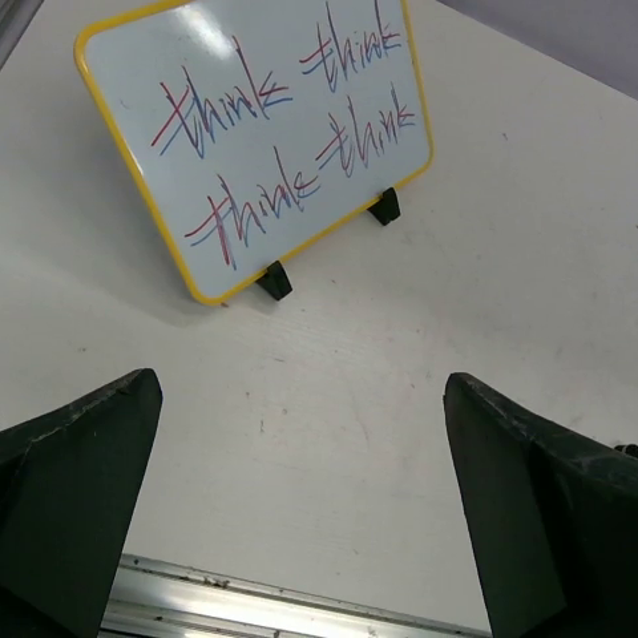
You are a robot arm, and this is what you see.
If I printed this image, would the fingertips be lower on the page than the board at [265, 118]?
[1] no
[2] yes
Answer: 2
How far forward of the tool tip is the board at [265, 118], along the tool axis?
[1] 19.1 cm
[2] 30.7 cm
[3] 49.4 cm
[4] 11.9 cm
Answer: 2
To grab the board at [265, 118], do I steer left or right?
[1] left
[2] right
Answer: 1
